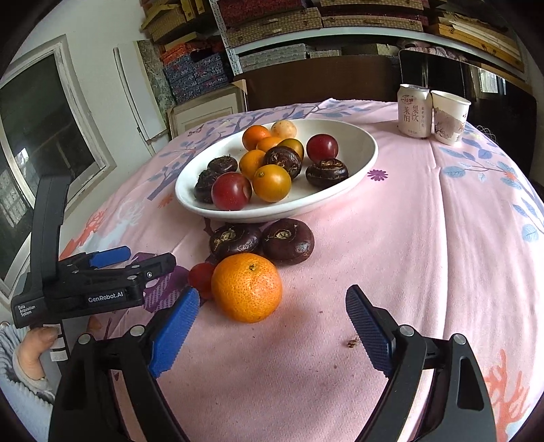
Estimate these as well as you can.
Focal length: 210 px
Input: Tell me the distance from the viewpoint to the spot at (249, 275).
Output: 12.1 cm.
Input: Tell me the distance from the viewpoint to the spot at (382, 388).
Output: 8.3 cm.
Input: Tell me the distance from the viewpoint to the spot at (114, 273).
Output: 11.6 cm.
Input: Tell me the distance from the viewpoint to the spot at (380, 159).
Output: 24.1 cm.
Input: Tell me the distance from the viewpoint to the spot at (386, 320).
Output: 7.5 cm.
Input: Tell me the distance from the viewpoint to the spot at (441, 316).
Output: 9.8 cm.
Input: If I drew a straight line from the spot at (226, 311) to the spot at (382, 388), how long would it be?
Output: Around 10.6 cm.
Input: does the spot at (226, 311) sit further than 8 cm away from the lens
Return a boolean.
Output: True
